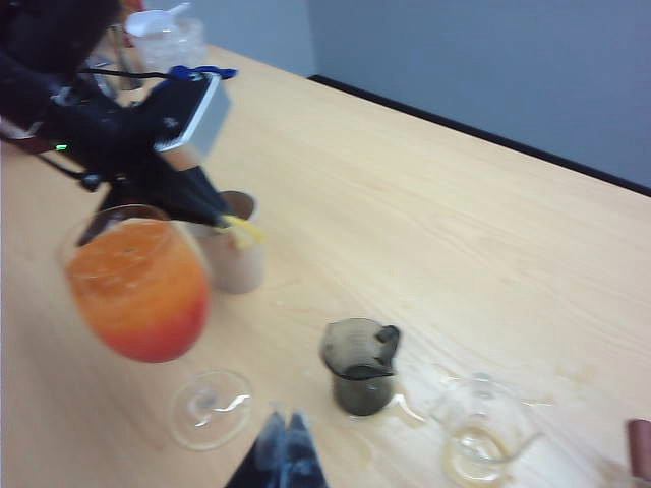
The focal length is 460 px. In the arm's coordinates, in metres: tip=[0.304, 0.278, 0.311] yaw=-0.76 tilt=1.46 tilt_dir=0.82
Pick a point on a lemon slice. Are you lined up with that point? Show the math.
Lemon slice: pixel (247, 234)
Going straight down, the gripper lands: below the picture
Offset right in the picture ~ -0.093 m
Offset up in the picture ~ 0.308 m
Picture right, in the arm's axes = (cos(yaw), sin(yaw)) = (cos(-0.76), sin(-0.76)) = (0.725, -0.689)
Picture up, in the arm's axes = (-sin(yaw), cos(yaw)) = (0.689, 0.725)
Move = offset right * picture right + offset up * picture up = -0.093 * (0.725, -0.689) + 0.308 * (0.689, 0.725) = (0.145, 0.287) m
New position = tip + move = (0.304, 0.278) + (0.145, 0.287) = (0.449, 0.565) m
Length of the move = sqrt(0.145**2 + 0.287**2) = 0.322 m
Lined up (within 0.02 m)? 0.322 >= 0.02, so no
